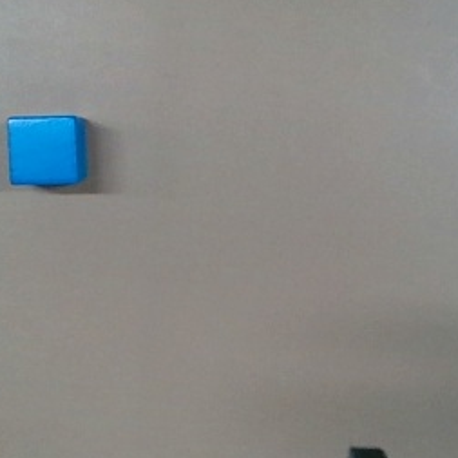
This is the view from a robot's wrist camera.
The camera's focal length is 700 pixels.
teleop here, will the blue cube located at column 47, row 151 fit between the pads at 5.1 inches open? Yes.
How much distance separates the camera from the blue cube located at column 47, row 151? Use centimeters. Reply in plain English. From where the picture was taken, the blue cube located at column 47, row 151 is about 51.3 centimeters away.
